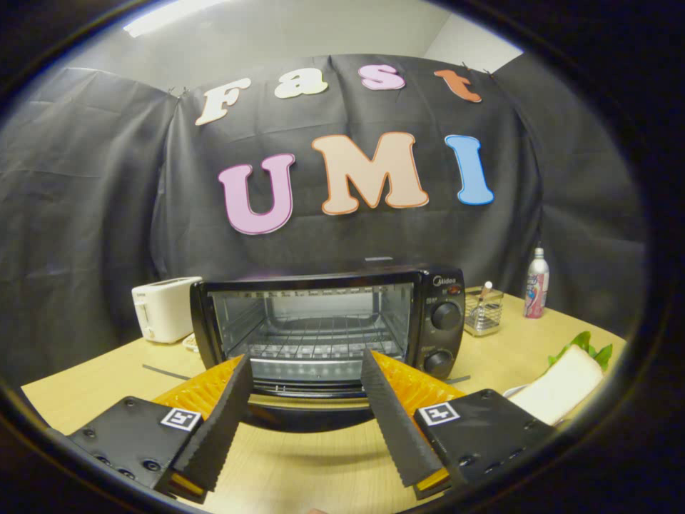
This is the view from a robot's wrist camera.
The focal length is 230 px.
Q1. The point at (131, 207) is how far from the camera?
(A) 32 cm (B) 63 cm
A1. B

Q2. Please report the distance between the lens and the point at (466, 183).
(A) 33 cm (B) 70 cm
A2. B

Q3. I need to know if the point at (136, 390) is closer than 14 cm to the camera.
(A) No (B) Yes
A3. A

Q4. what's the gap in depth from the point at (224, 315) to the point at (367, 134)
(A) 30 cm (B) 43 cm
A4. B

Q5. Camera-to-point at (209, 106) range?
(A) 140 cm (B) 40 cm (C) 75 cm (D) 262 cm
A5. C

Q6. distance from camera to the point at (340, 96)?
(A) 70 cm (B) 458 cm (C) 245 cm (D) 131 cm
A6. A

